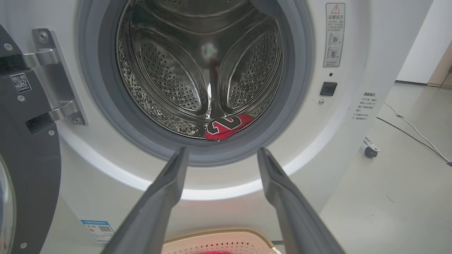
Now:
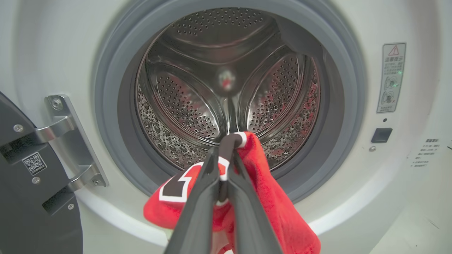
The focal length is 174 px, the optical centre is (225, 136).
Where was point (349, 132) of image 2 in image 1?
[300, 82]
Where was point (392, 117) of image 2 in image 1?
[337, 72]
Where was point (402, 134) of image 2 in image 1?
[345, 89]
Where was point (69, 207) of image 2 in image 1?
[49, 133]
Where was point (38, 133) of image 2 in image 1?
[24, 57]
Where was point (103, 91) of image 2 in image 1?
[87, 27]
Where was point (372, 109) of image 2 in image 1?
[319, 63]
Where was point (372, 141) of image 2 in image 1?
[320, 94]
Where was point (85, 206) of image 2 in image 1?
[64, 142]
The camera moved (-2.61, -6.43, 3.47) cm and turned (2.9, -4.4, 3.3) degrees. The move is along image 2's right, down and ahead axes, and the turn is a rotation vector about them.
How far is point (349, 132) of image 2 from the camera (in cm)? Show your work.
In image 1: (300, 82)
Lens distortion: small
Without the rotation = (300, 82) rotated by (-2.9, 4.4, -3.3) degrees = (312, 85)
Shift in y = 85 - 132 = -47 px
Pixels from centre = 85 - 136 = -51 px
Depth = (focal length * move down - pixels from centre * move ahead) / shift = (174 * (-6.43) - (-51) * 3.47) / (-47) = (-1118.82 - (-176.97)) / (-47) = -941.85 / (-47) = 20.0 cm
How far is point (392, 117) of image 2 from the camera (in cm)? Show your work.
In image 1: (337, 72)
Lens distortion: too large to triangulate
Depth by eye ≈ 19.1 cm
